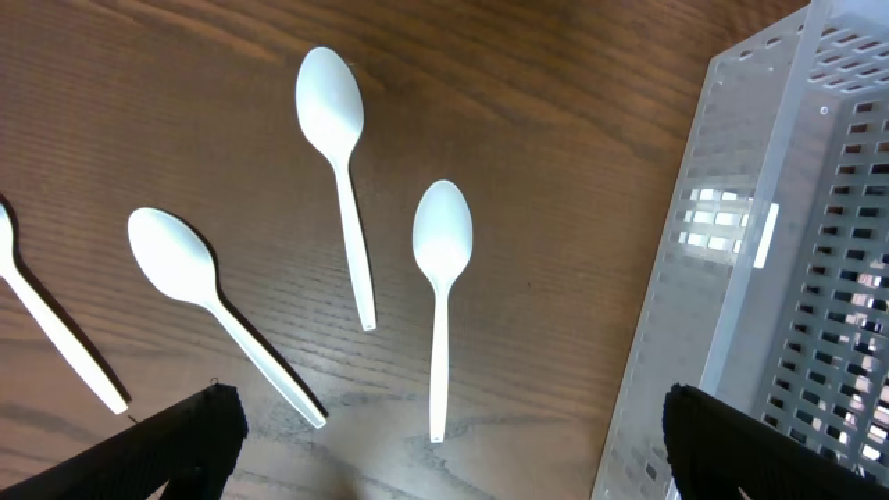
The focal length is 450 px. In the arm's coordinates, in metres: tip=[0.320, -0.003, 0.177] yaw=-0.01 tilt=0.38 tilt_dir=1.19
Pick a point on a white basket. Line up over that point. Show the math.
White basket: at (760, 327)
Where the gripper would land: (402, 273)
Error right in the picture ≈ 0.251 m
Error up in the picture ≈ -0.039 m
Picture right, in the arm's axes = (cos(yaw), sin(yaw)) = (cos(-0.01), sin(-0.01)) = (1.000, -0.010)
Picture up, in the arm's axes = (-sin(yaw), cos(yaw)) = (0.010, 1.000)
Move = error right × picture right + error up × picture up = 0.251 × (1.000, -0.010) + (-0.039) × (0.010, 1.000) = (0.251, -0.042) m
Goal = tip + move = (0.320, -0.003) + (0.251, -0.042) = (0.571, -0.045) m
Distance to move = √(0.251² + (-0.042)²) = 0.254 m
Lined up before the move (within 0.02 m)? 0.254 ≥ 0.02, so no
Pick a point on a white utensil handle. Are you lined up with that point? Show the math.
White utensil handle: at (70, 346)
Where the gripper would land: (402, 273)
Error right in the picture ≈ -0.194 m
Error up in the picture ≈ -0.042 m
Picture right, in the arm's axes = (cos(yaw), sin(yaw)) = (cos(-0.01), sin(-0.01)) = (1.000, -0.010)
Picture up, in the arm's axes = (-sin(yaw), cos(yaw)) = (0.010, 1.000)
Move = error right × picture right + error up × picture up = -0.194 × (1.000, -0.010) + (-0.042) × (0.010, 1.000) = (-0.194, -0.040) m
Goal = tip + move = (0.320, -0.003) + (-0.194, -0.040) = (0.126, -0.043) m
Distance to move = √((-0.194)² + (-0.040)²) = 0.198 m
Lined up (within 0.02 m)? 0.198 ≥ 0.02, so no
